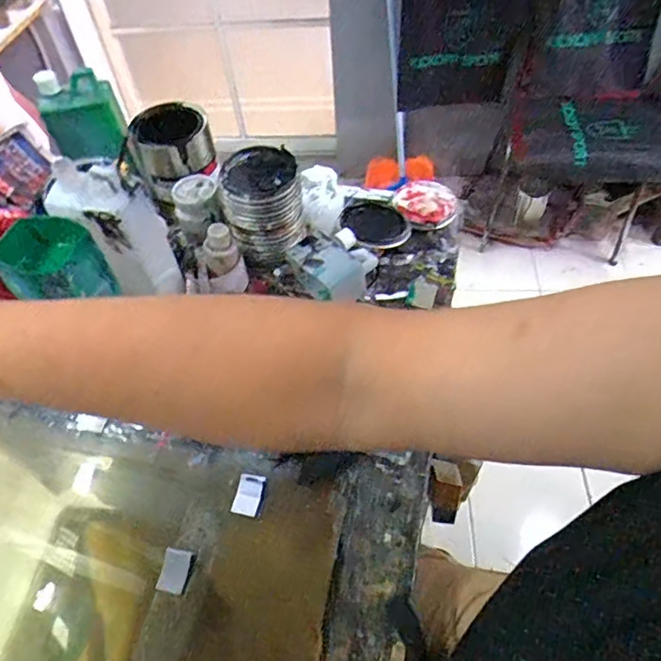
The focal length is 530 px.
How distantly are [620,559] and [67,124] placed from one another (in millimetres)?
793

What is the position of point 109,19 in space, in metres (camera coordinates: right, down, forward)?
(-0.817, -1.147, 1.964)

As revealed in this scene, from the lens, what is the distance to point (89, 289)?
564 mm

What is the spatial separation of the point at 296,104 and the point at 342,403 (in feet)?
7.111

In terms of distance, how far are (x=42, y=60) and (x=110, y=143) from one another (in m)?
1.473

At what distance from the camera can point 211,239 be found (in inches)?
26.52

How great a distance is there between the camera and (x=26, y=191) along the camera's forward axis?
0.695 metres

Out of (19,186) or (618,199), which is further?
(618,199)

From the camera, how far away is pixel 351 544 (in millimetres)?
535

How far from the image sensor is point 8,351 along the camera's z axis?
259mm

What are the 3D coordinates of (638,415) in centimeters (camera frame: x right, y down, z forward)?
(13.9, 3.8, 24.1)

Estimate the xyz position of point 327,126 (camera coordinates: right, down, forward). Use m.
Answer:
(-0.012, -0.908, 2.368)

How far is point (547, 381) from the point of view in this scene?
0.255 m

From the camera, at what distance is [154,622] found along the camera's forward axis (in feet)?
1.647

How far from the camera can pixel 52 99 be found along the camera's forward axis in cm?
70.2

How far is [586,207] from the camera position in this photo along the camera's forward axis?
1.851 metres

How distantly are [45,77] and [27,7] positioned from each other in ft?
4.539

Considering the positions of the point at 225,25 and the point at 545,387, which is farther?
the point at 225,25

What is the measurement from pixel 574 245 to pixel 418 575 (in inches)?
66.06

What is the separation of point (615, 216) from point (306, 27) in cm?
124.4

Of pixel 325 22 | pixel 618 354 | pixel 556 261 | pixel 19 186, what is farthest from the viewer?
pixel 556 261

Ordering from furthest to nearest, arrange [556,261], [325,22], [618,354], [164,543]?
[556,261] > [325,22] > [164,543] > [618,354]

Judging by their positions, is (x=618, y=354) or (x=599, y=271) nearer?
(x=618, y=354)
